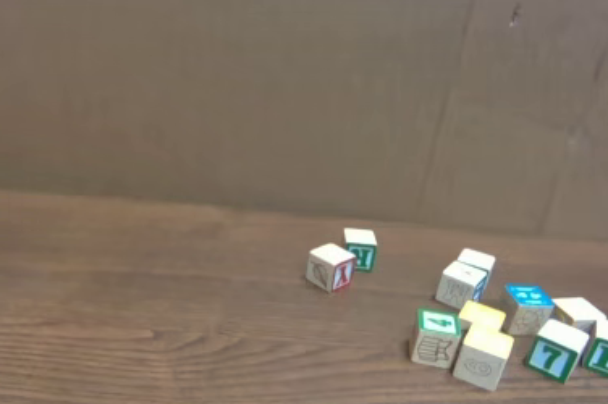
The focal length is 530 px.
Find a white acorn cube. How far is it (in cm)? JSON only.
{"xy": [330, 260], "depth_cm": 46.0}
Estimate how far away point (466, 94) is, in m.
0.545
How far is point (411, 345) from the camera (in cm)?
39.6
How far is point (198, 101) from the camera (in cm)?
57.3
